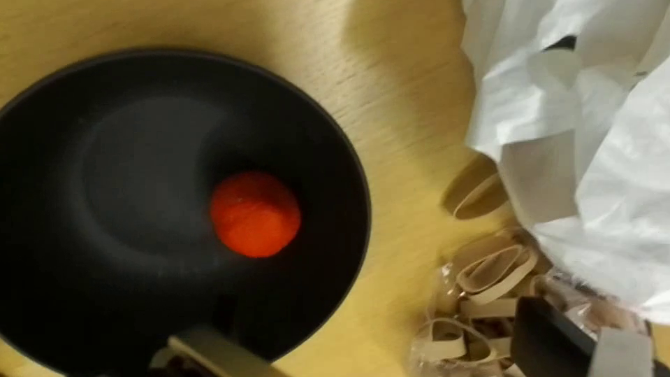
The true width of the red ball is 43 mm.
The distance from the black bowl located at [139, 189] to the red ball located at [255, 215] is 67 mm.
